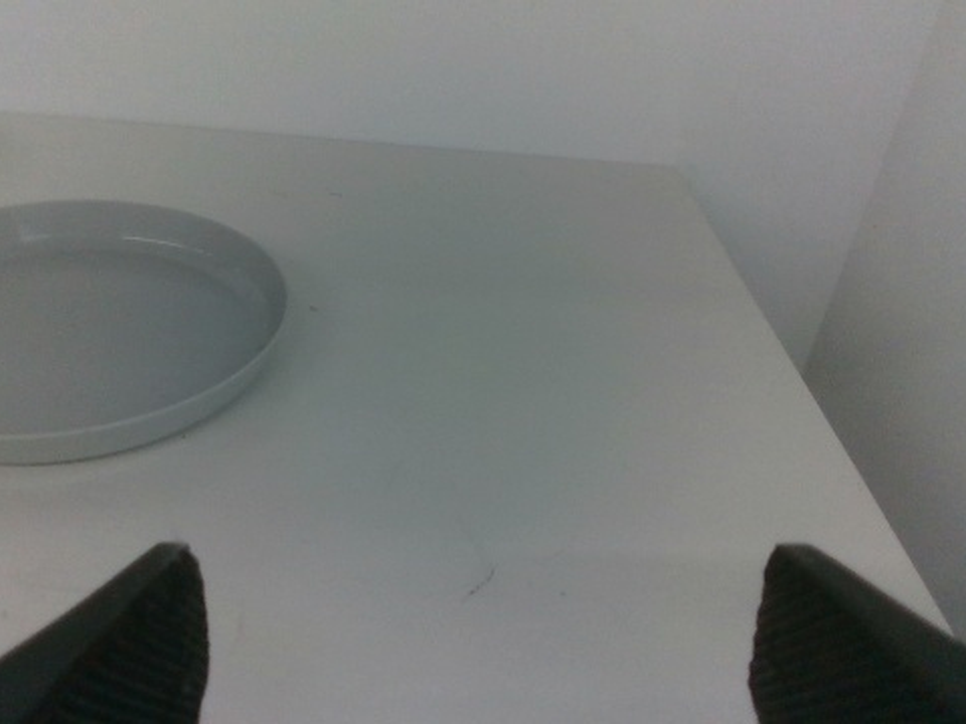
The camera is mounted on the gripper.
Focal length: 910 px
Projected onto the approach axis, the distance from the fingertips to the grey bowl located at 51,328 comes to 27.8cm.
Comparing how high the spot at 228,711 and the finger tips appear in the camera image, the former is lower.
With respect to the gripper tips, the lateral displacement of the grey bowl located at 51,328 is 17.7cm to the left.
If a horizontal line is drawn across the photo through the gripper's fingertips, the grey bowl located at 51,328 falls above it.
